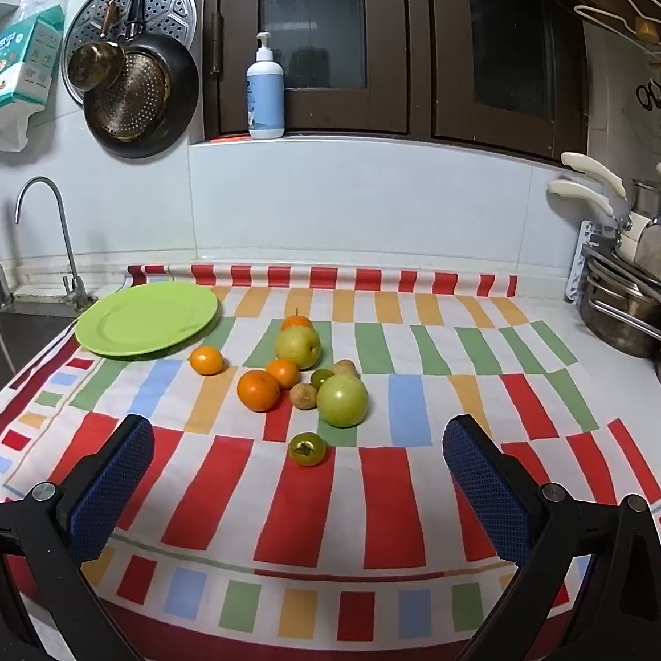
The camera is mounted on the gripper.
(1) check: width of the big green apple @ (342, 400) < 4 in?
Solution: yes
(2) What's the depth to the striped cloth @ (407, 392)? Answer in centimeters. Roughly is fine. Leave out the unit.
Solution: 35
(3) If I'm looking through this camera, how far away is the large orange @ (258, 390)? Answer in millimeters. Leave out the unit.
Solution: 321
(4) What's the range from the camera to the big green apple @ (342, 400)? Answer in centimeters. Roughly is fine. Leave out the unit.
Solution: 30
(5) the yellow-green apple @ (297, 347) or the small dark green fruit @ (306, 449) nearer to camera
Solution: small dark green fruit
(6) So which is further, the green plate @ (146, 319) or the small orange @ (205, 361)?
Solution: green plate
